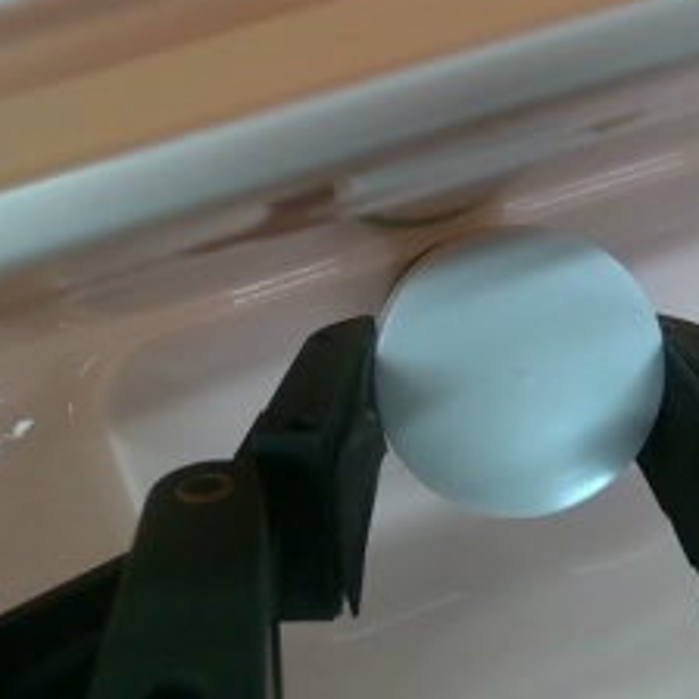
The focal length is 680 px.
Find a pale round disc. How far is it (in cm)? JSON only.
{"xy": [516, 382], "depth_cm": 9.1}
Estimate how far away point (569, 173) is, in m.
0.150
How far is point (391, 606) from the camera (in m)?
0.163
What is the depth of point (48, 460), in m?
0.152
